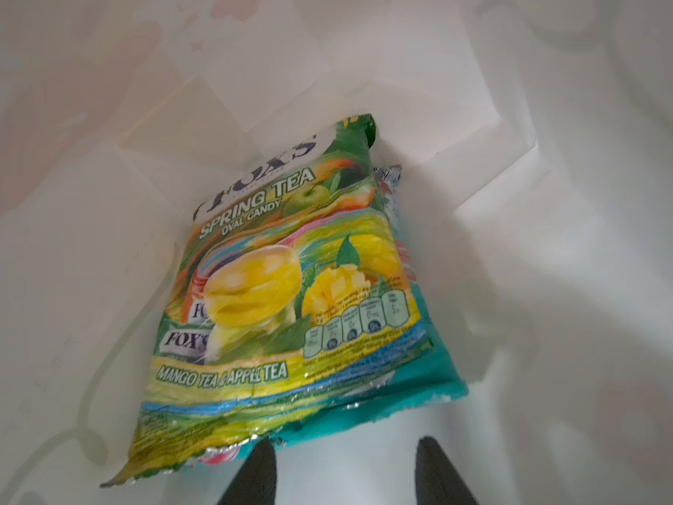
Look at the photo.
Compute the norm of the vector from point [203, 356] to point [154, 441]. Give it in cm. 3.4 cm
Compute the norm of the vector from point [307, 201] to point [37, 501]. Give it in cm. 14.1 cm
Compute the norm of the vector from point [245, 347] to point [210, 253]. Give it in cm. 5.4 cm
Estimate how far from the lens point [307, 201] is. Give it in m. 0.161 m
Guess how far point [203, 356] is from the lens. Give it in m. 0.149 m
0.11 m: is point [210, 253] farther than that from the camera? yep
